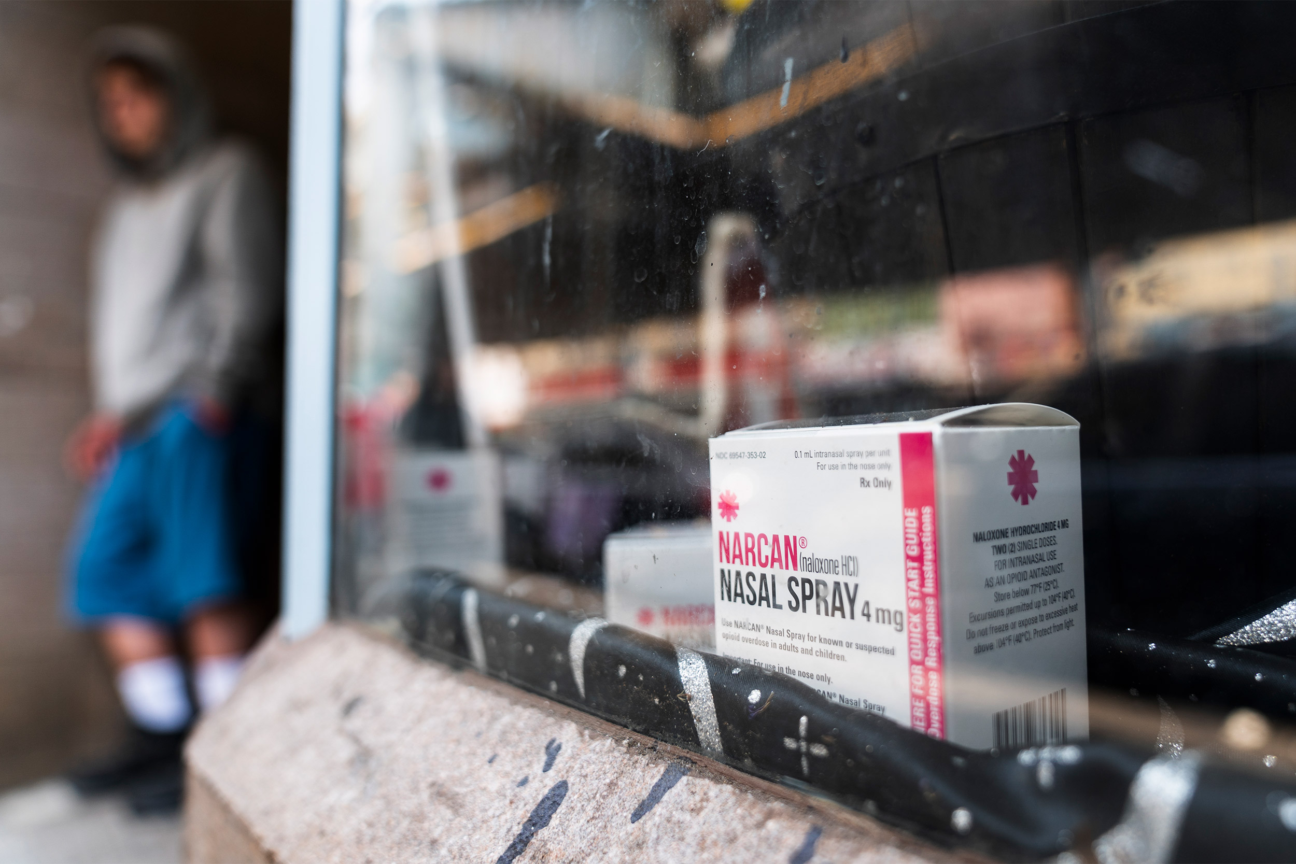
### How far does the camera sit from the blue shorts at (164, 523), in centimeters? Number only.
205.9

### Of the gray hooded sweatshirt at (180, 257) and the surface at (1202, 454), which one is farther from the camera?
gray hooded sweatshirt at (180, 257)

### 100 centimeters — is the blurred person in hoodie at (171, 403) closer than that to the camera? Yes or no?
No.

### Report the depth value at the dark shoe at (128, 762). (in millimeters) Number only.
2032

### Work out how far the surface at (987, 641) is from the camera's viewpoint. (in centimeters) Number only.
77.7

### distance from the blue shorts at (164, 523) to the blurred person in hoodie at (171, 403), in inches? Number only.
10.5

